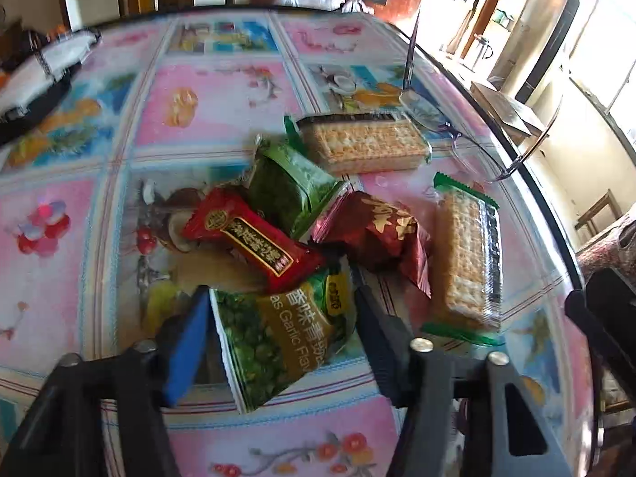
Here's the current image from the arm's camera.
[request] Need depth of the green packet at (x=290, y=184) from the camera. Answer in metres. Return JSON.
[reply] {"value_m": 0.13}
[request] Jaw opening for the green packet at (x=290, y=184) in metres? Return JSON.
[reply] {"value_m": 0.04}
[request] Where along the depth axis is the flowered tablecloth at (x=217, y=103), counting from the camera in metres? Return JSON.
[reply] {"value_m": 0.20}
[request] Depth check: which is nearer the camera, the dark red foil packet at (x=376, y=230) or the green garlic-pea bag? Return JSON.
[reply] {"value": "green garlic-pea bag"}
